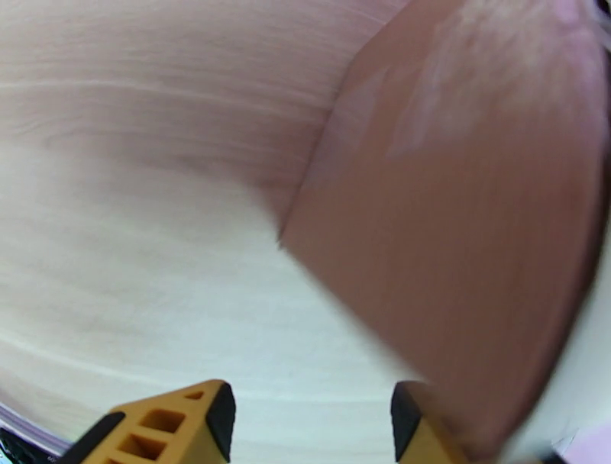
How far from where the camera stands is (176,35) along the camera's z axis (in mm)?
149

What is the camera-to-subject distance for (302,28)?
6.54 inches

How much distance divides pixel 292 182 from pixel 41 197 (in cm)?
16.2

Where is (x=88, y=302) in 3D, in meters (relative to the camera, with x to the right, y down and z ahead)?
(-0.137, 0.040, 0.158)

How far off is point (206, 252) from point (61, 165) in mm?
110

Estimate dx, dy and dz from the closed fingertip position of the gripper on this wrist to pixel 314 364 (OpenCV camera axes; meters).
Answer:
(0.000, 0.034, 0.108)

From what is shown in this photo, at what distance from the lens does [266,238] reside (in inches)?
7.09

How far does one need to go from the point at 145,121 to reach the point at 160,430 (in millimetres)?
155

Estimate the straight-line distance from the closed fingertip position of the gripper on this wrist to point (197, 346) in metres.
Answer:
0.115

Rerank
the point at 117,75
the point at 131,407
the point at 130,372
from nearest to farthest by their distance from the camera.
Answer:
the point at 131,407
the point at 117,75
the point at 130,372

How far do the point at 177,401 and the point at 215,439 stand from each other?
1.5cm

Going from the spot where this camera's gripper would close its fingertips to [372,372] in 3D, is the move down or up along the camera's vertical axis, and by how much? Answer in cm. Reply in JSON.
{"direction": "down", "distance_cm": 4.7}

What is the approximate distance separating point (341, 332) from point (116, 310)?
5.65 inches

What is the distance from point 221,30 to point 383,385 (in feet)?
0.863

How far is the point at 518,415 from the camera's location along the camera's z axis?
38 millimetres

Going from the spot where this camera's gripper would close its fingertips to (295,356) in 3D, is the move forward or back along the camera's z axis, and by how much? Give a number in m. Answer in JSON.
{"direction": "forward", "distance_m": 0.105}

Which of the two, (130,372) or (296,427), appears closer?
(130,372)

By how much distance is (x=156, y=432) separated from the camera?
5.6 centimetres

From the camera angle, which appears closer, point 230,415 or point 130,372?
point 230,415

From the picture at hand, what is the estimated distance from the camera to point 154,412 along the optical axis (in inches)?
2.60

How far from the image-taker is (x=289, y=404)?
199 mm

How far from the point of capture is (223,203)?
17.1 cm

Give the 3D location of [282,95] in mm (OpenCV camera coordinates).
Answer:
(-16, -82, 170)

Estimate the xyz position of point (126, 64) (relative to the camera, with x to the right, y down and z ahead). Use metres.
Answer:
(-0.110, -0.103, 0.144)

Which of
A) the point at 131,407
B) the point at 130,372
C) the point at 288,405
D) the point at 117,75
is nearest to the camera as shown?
the point at 131,407

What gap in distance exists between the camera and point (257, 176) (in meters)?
0.174

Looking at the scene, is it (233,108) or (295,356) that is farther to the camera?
(295,356)
